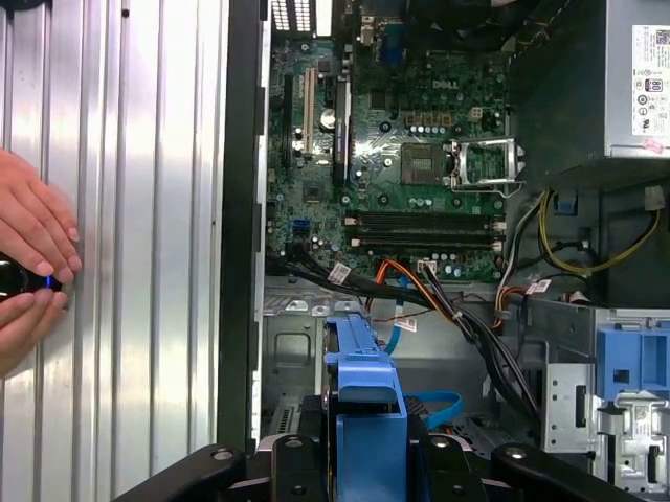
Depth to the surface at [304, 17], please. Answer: Approximately 39.1 cm.
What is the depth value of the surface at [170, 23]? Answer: Approximately 44.1 cm.
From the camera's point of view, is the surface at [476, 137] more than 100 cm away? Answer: No.
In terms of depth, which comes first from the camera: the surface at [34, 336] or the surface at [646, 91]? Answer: The surface at [646, 91].
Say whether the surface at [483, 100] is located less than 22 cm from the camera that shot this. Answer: No.
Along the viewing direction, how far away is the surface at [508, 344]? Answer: Approximately 38.7 cm.
